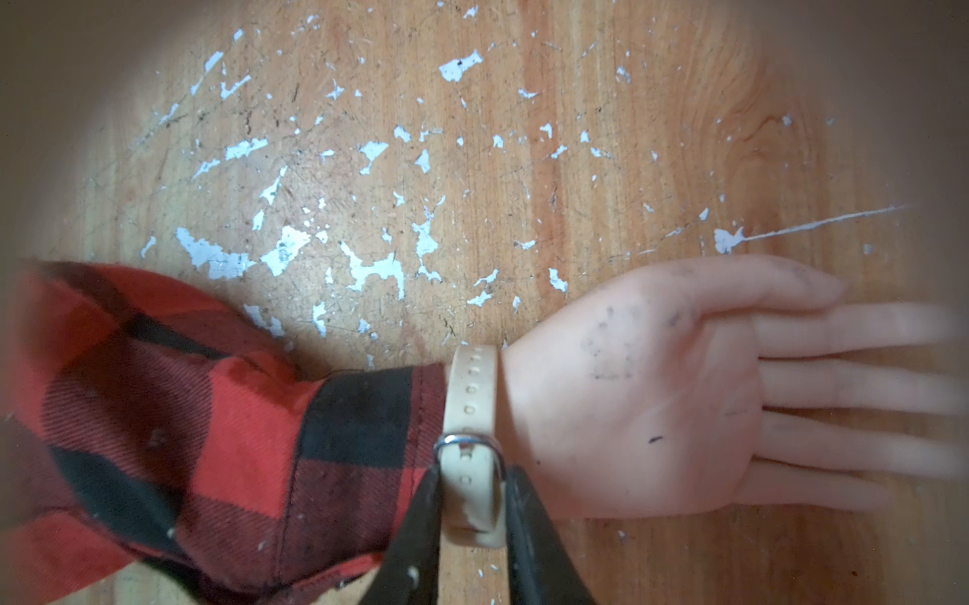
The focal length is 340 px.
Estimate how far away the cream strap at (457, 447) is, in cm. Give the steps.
Actual size ≈ 1.7 cm
Opposite edges: (435, 449), (499, 445)
Size in the image = √((499 − 435)² + (449 − 445)²) = 64 px
Distance from the camera = focal length × actual size ÷ size in the image = 340 × 1.7 ÷ 64 = 9.0 cm
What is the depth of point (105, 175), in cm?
15.8
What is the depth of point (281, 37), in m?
0.160
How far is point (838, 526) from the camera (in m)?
0.145
